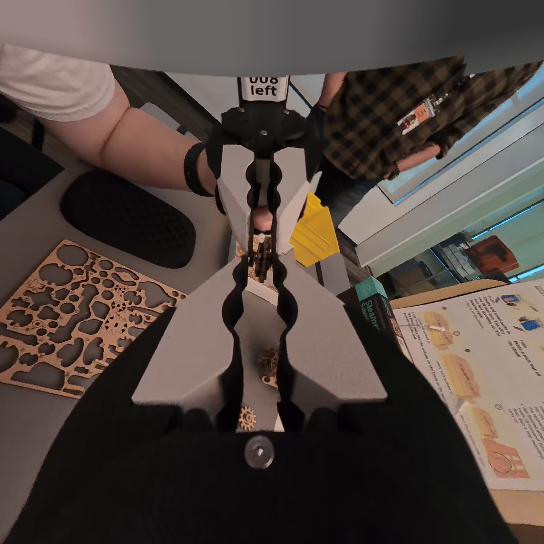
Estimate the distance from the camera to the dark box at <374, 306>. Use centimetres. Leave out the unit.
46.3
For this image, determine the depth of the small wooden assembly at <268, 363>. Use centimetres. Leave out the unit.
38.5
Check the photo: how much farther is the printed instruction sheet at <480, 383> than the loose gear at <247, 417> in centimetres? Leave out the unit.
6.1
